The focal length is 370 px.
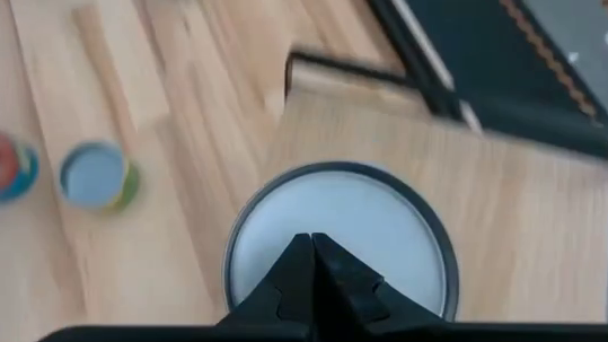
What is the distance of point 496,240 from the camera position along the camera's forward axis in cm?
21.0

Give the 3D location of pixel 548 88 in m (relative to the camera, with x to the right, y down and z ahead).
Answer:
(0.847, -0.285, 1.337)

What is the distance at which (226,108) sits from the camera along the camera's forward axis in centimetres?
38.9

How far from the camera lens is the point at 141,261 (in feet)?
1.100

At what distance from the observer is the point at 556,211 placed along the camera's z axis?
21.8 cm

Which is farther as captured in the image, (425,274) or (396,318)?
(425,274)

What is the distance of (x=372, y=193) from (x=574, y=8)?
180.3 cm

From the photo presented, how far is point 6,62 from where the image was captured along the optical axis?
15.58 inches

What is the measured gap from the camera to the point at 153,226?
0.346 metres

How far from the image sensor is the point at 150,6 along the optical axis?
1.402 feet

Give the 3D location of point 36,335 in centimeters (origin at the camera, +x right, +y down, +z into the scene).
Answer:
(-24.2, 14.9, 30.9)

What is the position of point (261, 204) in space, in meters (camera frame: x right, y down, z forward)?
(-0.014, 0.011, 0.117)

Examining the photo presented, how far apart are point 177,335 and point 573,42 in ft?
5.859

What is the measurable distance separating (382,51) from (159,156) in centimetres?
26.8

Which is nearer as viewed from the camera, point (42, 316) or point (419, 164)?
point (419, 164)

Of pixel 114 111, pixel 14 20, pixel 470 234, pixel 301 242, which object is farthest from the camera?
pixel 14 20

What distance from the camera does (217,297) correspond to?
32.9 cm

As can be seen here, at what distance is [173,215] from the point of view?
35.1 cm

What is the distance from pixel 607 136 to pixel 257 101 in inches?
11.37

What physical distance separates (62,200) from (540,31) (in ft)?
5.433

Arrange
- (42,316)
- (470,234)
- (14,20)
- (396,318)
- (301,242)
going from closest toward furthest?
(396,318) → (301,242) → (470,234) → (42,316) → (14,20)

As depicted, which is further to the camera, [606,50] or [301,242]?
[606,50]

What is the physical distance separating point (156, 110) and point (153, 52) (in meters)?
0.073
